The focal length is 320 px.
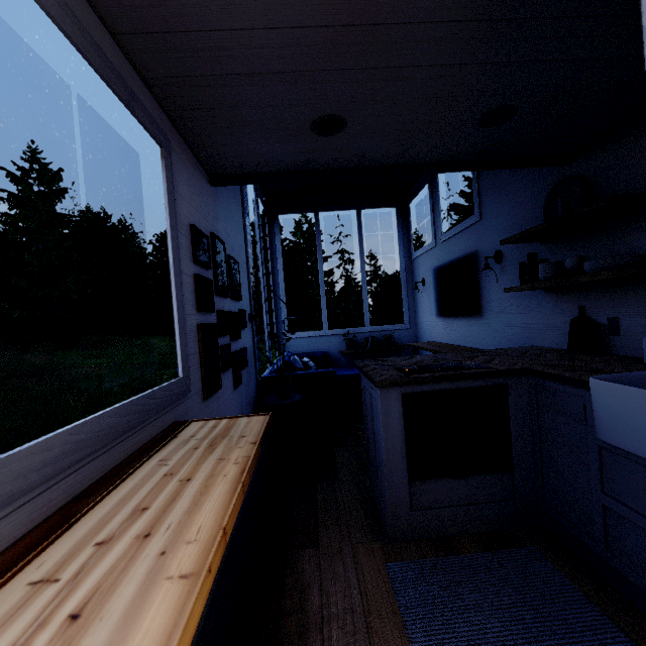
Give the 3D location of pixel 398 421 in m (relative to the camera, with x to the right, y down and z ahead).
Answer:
(0.48, 0.63, 2.07)

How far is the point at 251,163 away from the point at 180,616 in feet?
7.77

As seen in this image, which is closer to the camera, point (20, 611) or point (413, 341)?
point (20, 611)

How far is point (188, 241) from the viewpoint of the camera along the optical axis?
1.86 metres

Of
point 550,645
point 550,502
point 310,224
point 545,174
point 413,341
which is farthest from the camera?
point 310,224

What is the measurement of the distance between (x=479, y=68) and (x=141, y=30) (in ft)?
4.78

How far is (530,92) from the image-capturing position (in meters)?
1.73

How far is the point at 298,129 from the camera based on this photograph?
1.90 meters

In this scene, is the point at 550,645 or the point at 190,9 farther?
the point at 550,645

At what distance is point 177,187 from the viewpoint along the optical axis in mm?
1758

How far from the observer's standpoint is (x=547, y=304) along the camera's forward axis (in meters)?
2.88

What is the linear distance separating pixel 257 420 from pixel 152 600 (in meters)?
0.93

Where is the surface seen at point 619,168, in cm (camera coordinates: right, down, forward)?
(197, -103, 215)

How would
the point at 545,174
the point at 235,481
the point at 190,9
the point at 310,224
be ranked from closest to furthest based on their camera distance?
1. the point at 235,481
2. the point at 190,9
3. the point at 545,174
4. the point at 310,224

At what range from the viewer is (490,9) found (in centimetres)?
123

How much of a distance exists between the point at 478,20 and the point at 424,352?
17.4ft

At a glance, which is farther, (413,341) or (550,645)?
(413,341)

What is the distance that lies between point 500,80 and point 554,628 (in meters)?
2.59

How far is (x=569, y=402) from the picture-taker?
179 cm

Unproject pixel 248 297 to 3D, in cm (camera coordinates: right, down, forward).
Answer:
(-84, -29, 367)

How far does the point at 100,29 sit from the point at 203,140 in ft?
2.61

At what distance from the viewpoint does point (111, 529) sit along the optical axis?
715mm

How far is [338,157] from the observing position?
7.46 ft
